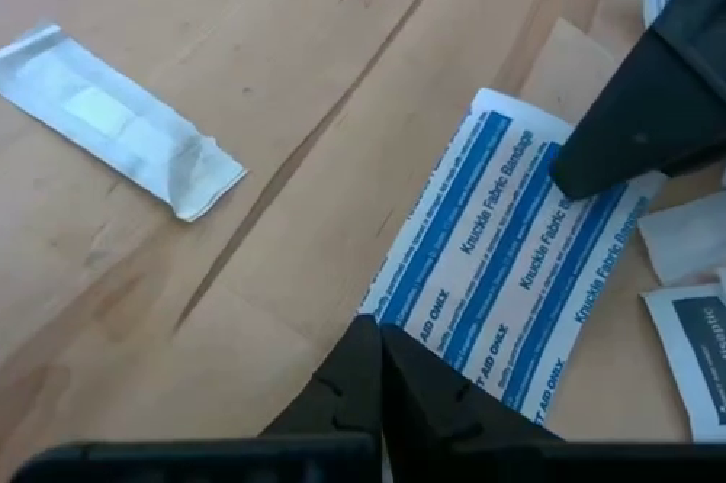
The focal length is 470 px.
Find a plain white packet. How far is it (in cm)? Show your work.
Location: (42, 73)
Edges: (8, 45), (218, 197)
Apparent size = sqrt((218 - 8)^2 + (197 - 45)^2) = 259 px
True size: about 5.9 cm
Distance from the camera = focal length * true size / apparent size = 470 * 5.9 / 259 = 10.7 cm
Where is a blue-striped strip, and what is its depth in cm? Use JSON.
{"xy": [488, 139], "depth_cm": 13.8}
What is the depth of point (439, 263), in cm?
12.2
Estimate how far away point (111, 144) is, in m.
0.107
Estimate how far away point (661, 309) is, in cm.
13.9
